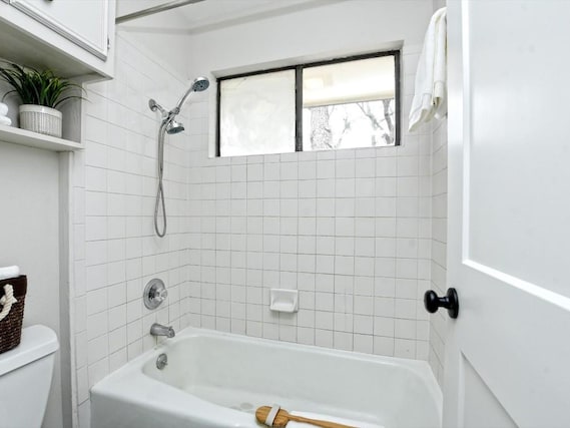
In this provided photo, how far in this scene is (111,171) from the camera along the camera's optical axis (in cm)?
143

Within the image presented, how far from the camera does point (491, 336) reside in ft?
1.69

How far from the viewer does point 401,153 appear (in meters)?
1.66

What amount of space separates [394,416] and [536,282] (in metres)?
1.54

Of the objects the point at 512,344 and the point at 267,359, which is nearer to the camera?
the point at 512,344

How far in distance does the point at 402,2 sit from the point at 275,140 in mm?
1061

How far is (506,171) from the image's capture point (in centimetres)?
49

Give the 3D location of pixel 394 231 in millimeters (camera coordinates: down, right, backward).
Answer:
(98, 624, -1675)

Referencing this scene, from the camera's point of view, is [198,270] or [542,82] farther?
[198,270]

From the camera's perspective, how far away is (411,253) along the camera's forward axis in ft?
5.42

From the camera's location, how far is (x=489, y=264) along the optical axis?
0.55 meters

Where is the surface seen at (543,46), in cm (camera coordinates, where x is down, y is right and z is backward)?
(-22, 34, -39)

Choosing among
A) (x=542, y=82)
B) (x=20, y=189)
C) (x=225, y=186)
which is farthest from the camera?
(x=225, y=186)

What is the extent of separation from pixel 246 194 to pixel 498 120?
1.54 m

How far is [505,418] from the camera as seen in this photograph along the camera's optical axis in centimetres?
47

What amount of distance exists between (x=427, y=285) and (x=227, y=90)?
6.07ft

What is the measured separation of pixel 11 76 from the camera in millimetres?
1037

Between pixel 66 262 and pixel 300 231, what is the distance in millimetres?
1195

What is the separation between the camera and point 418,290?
1640mm

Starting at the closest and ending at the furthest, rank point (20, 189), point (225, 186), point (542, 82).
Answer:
point (542, 82) < point (20, 189) < point (225, 186)

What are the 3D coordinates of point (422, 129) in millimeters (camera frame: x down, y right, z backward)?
(-468, 762, -1630)

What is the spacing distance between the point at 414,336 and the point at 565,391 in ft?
4.79
